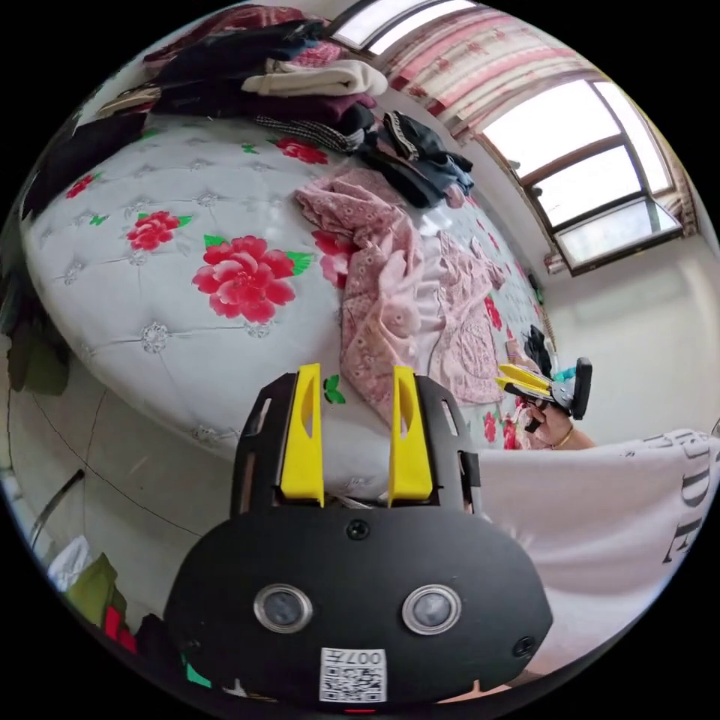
Could you estimate how far the surface at (349, 433) is from the camera in inches?

10.8 inches

What depth does the camera see the surface at (432, 282) at in inches?

17.4 inches

Where along the depth axis is the surface at (523, 231), counting from the camera in inches?

52.8 inches

